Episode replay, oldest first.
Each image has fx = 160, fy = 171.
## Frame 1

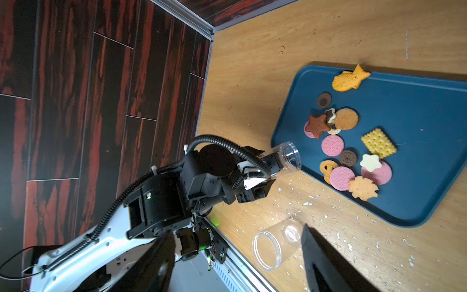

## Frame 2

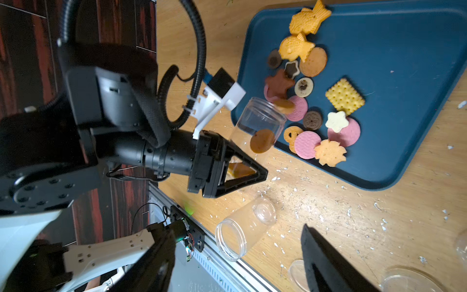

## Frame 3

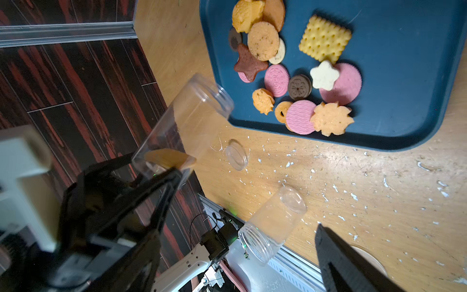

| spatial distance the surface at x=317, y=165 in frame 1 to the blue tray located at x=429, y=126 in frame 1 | 17.8 cm |
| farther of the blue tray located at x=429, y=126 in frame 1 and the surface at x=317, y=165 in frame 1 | The surface at x=317, y=165 in frame 1 |
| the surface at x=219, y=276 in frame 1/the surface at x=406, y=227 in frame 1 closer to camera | The surface at x=406, y=227 in frame 1 |
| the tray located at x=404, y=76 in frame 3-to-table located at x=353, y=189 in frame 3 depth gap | 7.9 cm |
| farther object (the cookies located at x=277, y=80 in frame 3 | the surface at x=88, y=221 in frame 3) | The cookies located at x=277, y=80 in frame 3 |
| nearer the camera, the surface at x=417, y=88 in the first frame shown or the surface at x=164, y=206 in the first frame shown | The surface at x=164, y=206 in the first frame shown |
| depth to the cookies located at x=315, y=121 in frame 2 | 26.7 cm |
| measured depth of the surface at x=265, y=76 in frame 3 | 24.9 cm |
